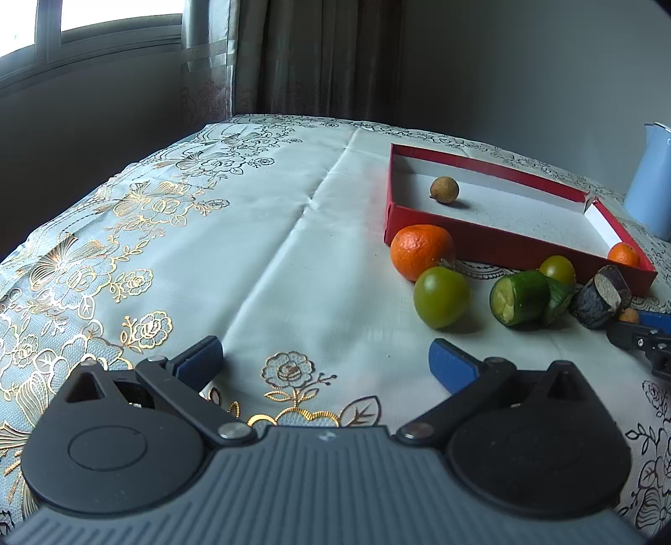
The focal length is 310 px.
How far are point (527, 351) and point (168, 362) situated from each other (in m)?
0.190

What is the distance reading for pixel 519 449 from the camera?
0.046 meters

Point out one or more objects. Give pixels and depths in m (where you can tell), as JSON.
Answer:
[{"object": "pale blue kettle", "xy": [649, 180]}, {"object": "tray", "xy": [503, 245], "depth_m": 0.214}, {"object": "floral cloth", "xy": [188, 252], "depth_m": 0.218}, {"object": "green tomato", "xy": [440, 297], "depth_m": 0.163}]

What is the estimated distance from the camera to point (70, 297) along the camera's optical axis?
0.164 m

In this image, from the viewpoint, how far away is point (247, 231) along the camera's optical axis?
24.5 centimetres

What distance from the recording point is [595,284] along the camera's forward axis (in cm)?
16.7

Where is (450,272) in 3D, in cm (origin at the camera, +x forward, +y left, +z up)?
(16.9, -7.1, -0.4)

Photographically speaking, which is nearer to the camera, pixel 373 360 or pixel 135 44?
pixel 373 360

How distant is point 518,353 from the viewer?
0.158 metres

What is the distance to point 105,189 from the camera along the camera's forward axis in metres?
0.309

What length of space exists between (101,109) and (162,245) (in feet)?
2.053

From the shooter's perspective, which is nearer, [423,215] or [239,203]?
[423,215]

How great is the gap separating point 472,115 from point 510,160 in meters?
0.698

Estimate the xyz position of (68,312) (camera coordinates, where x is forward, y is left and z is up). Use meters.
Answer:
(0.154, 0.171, -0.031)

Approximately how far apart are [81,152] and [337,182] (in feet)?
2.145

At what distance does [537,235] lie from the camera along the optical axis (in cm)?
28.0

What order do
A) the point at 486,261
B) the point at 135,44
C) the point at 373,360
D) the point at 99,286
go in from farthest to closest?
the point at 135,44 → the point at 486,261 → the point at 99,286 → the point at 373,360

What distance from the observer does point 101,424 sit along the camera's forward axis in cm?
5.1
